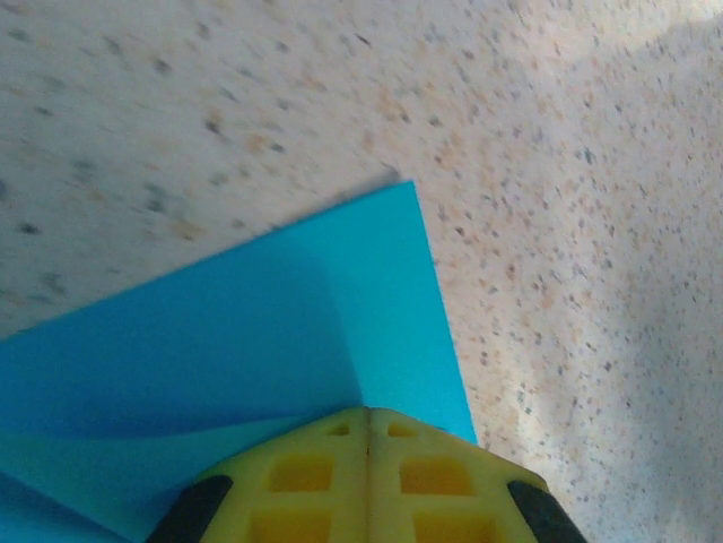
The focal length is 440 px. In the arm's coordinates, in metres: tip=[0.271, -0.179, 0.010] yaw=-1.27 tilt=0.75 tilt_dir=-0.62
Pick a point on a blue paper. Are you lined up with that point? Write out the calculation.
Blue paper: pixel (318, 319)
Spot straight below the gripper: (361, 429)
Offset right in the picture ~ -0.011 m
Offset up in the picture ~ 0.025 m
Picture right, in the arm's axes = (cos(yaw), sin(yaw)) = (cos(-1.27), sin(-1.27)) = (0.296, -0.955)
Picture up, in the arm's axes = (-sin(yaw), cos(yaw)) = (0.955, 0.296)
Move = offset right * picture right + offset up * picture up = -0.011 * (0.296, -0.955) + 0.025 * (0.955, 0.296) = (0.021, 0.018) m
Goal = tip + move = (0.271, -0.179) + (0.021, 0.018) = (0.292, -0.161) m
Length of the move = sqrt(0.021**2 + 0.018**2) = 0.028 m
Lined up (within 0.02 m)? 0.028 >= 0.02, so no
